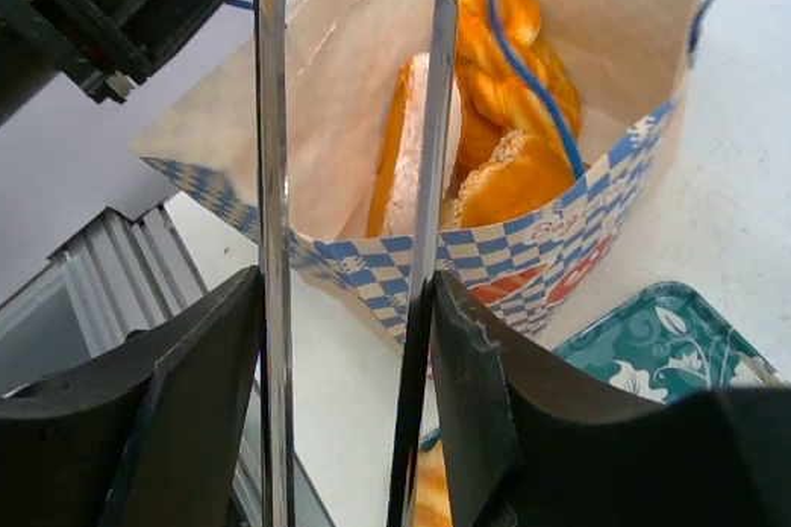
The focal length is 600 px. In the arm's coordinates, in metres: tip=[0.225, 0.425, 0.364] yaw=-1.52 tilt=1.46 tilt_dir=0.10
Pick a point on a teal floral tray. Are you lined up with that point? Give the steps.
Teal floral tray: at (664, 347)
Where the gripper would land if it went straight down: (535, 481)
Gap right in the picture: about 0.103 m
Gap up in the picture: about 0.084 m
Picture right, in the arm's axes = (cos(yaw), sin(yaw)) = (cos(-1.52), sin(-1.52)) = (0.051, -0.999)
Picture up, in the arm's axes = (-sin(yaw), cos(yaw)) = (0.999, 0.051)
Move = gap right * picture right + gap up * picture up = 0.103 * (0.051, -0.999) + 0.084 * (0.999, 0.051) = (0.089, -0.099) m
Target = tip + move = (0.225, 0.425) + (0.089, -0.099) = (0.314, 0.326) m
Distance to move = sqrt(0.089^2 + (-0.099)^2) = 0.133 m
Lined up (within 0.02 m)? 0.133 >= 0.02, so no
